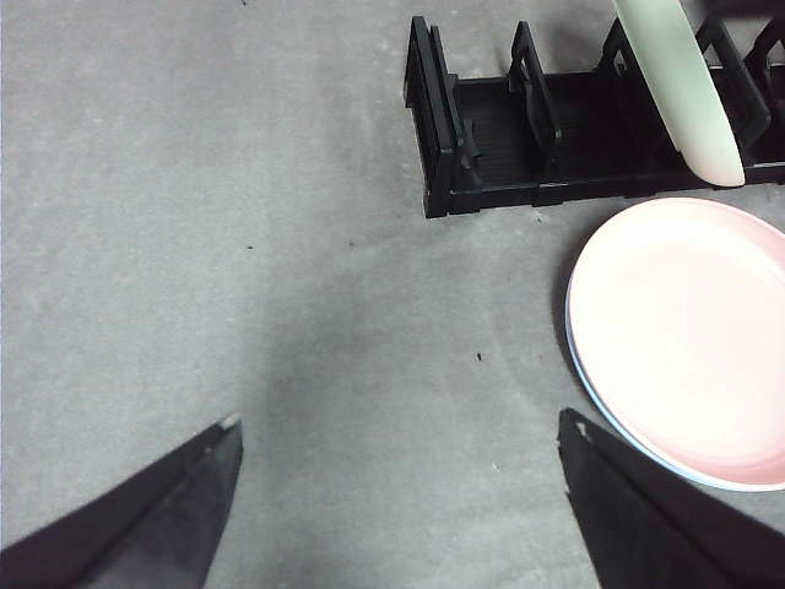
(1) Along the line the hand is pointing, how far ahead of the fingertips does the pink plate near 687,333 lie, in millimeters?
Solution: 253 millimetres
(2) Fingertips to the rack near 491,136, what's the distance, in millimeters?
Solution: 364 millimetres
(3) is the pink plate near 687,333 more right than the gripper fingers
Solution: yep
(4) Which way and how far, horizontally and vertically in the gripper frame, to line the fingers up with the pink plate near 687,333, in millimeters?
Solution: right 199 millimetres; down 91 millimetres
